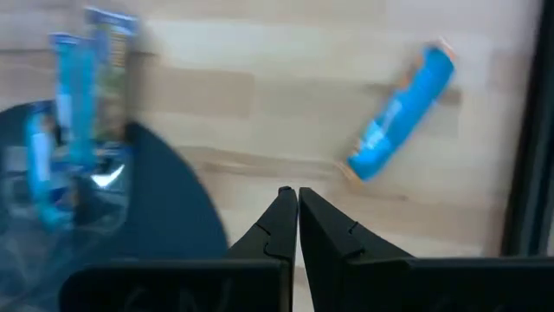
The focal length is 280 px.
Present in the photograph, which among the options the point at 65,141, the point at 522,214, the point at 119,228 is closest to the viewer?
the point at 522,214

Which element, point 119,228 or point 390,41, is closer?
point 390,41

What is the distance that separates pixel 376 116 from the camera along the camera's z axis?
0.245 metres

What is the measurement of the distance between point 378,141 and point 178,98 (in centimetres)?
18.8

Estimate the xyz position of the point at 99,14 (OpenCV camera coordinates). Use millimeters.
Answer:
(-158, -127, 253)

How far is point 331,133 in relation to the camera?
25.3 cm

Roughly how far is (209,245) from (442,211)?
0.215m

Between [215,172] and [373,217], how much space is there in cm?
15.1

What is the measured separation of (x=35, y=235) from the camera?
0.996 ft

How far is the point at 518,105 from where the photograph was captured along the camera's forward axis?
227mm

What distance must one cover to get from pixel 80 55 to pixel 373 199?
0.299 m

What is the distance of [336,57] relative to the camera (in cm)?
24.7

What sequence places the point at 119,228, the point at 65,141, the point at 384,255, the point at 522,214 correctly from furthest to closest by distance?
1. the point at 119,228
2. the point at 65,141
3. the point at 522,214
4. the point at 384,255

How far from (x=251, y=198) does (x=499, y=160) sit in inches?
8.50

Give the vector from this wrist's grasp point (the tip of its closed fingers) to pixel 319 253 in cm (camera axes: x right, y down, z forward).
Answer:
(0.2, 0.9, -3.1)

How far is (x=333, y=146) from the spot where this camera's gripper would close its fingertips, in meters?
0.152

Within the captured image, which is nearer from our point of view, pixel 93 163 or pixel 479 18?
pixel 479 18

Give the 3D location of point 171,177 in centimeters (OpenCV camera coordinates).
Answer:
(-10.1, 2.2, 27.6)

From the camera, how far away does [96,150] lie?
260 mm

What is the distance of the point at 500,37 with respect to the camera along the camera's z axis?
0.737 ft

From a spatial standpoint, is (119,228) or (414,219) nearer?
(414,219)

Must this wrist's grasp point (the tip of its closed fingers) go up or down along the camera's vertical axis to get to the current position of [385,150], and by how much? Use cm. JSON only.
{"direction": "up", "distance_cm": 2.2}

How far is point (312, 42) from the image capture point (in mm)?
249

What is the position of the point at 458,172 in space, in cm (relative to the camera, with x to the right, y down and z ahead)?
(15.6, 1.5, 23.8)

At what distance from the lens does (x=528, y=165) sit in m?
0.220

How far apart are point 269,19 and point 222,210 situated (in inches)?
7.20

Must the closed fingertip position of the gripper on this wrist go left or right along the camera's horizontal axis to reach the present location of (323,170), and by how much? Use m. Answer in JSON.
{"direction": "right", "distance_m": 0.033}
